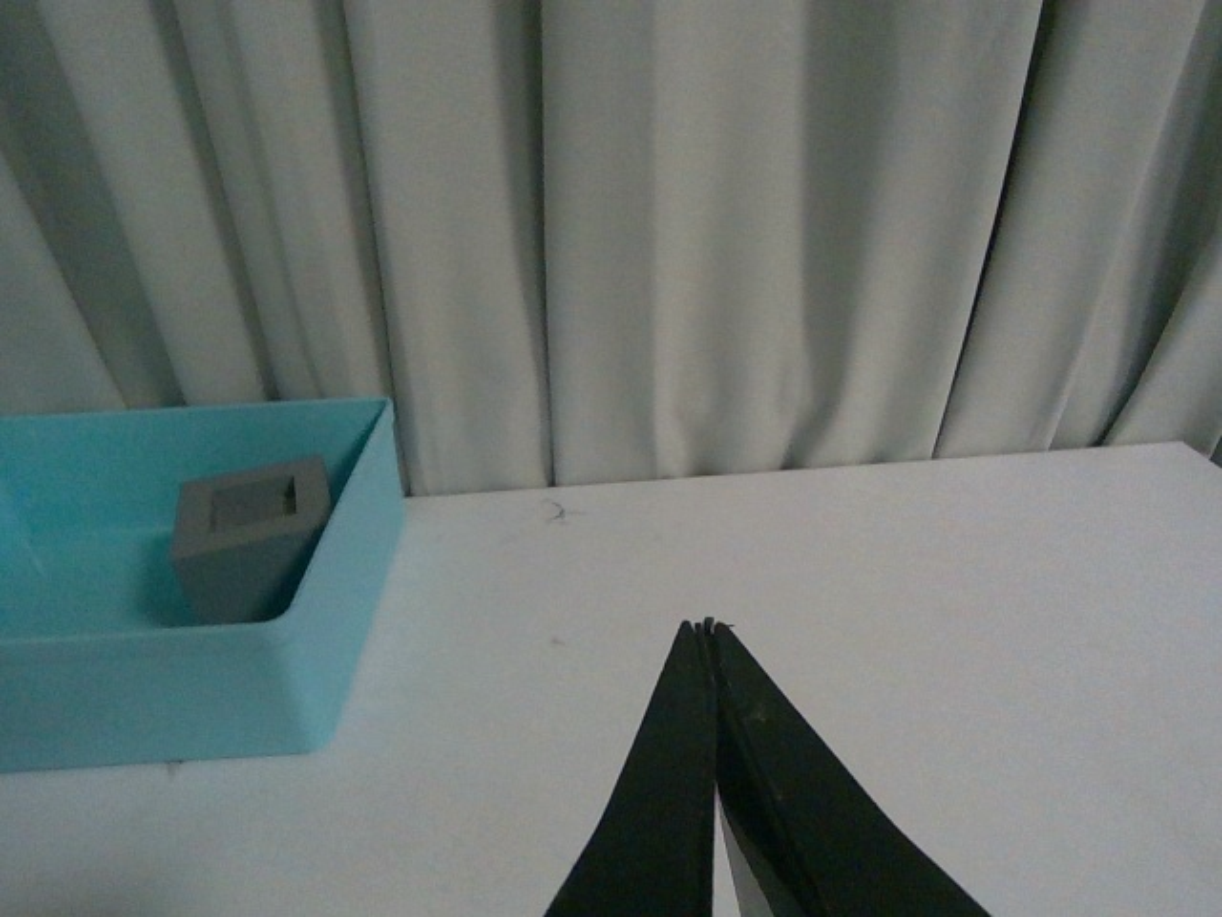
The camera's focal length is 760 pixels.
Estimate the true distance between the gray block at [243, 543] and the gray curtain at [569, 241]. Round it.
They're about 28 centimeters apart.
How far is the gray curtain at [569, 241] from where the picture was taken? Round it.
Its depth is about 51 centimeters.
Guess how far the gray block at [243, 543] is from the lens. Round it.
Depth: 45 centimeters.
